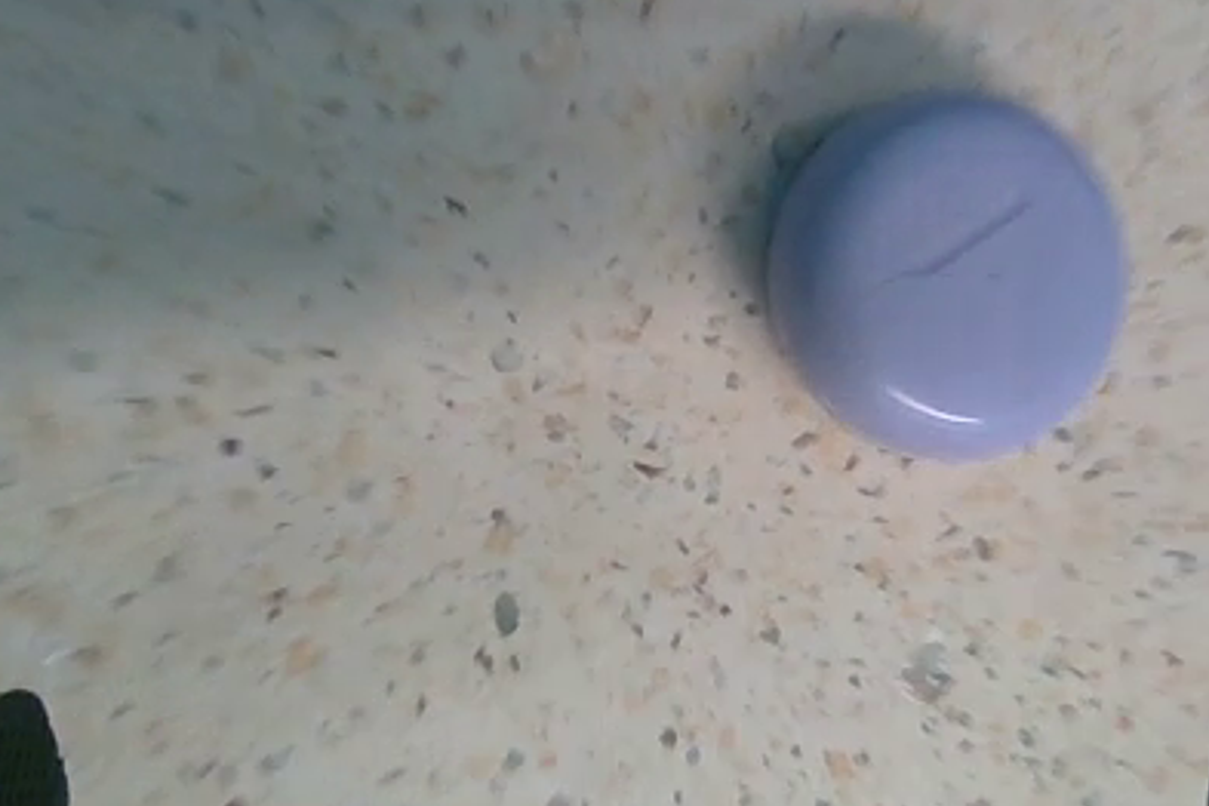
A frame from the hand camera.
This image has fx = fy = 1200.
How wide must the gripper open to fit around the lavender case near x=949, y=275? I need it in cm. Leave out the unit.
4.9

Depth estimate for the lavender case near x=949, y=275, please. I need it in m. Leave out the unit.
0.152

